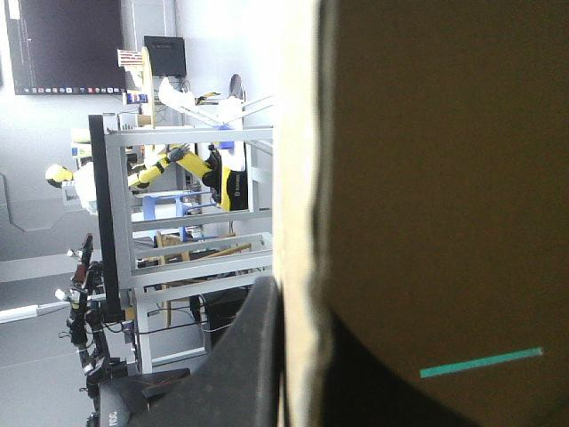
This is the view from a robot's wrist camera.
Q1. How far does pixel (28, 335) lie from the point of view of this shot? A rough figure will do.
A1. 296cm

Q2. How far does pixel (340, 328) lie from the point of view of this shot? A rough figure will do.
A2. 9cm

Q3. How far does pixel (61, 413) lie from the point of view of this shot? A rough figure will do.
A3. 242cm

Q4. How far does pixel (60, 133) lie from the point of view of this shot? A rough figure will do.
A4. 398cm

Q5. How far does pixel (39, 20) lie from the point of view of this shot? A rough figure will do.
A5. 376cm

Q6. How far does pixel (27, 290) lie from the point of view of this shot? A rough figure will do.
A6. 376cm

